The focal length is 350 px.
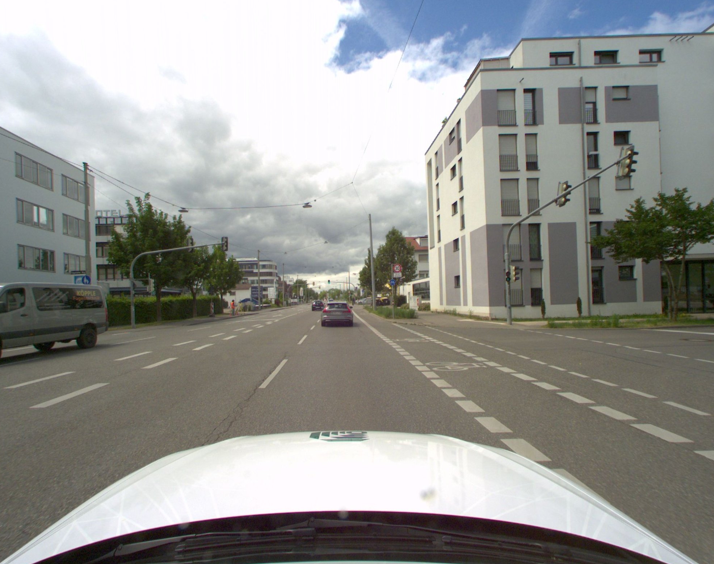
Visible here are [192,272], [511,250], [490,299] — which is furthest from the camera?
[192,272]

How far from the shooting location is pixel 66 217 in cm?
3188

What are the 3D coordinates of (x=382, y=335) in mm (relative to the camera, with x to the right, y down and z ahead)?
(993, 2213, 14695)

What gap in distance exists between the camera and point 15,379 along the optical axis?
6787 millimetres

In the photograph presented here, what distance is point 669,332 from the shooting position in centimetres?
1392

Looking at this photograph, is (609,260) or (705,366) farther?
(609,260)

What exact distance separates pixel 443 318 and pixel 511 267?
650 cm

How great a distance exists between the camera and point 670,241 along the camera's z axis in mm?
17927

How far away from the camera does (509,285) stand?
1930 centimetres

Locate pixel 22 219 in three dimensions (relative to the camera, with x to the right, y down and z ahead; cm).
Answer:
(-3065, -564, 3034)

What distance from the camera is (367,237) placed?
41.0 meters

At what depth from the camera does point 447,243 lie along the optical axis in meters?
30.3

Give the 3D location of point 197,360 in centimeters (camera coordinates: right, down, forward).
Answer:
(-415, 199, 874)

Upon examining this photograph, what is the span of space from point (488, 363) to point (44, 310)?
1363cm

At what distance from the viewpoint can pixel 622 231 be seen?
18611 mm

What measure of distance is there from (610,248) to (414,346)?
14881 millimetres

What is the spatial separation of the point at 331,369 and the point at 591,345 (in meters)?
8.32

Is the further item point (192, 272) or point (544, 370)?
point (192, 272)

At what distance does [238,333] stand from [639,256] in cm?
2095

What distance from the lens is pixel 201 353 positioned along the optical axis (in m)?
9.83

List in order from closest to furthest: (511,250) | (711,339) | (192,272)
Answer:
(711,339) → (511,250) → (192,272)

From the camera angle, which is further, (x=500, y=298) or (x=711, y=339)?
(x=500, y=298)

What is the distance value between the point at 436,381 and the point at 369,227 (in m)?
35.2
